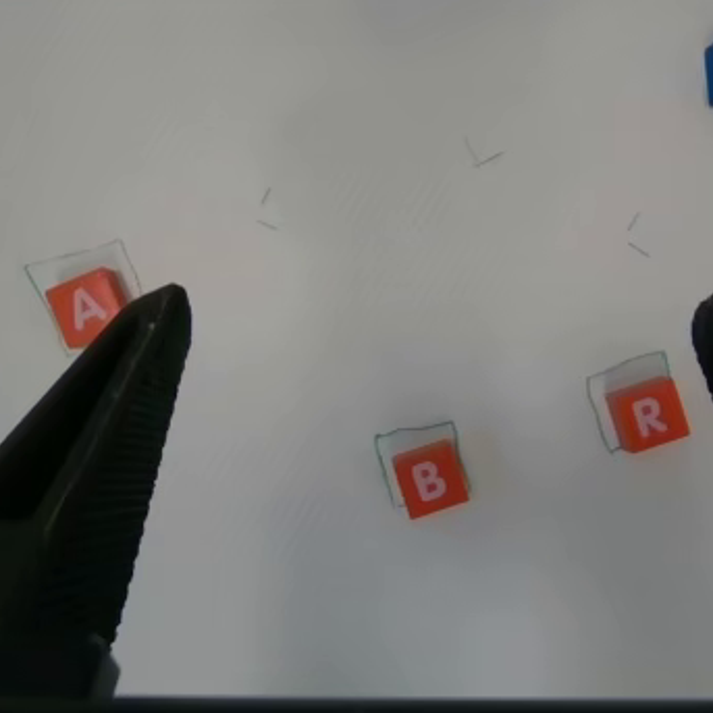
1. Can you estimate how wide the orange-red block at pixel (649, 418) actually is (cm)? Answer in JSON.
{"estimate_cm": 3.3}
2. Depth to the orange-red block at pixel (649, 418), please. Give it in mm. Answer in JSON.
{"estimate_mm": 319}
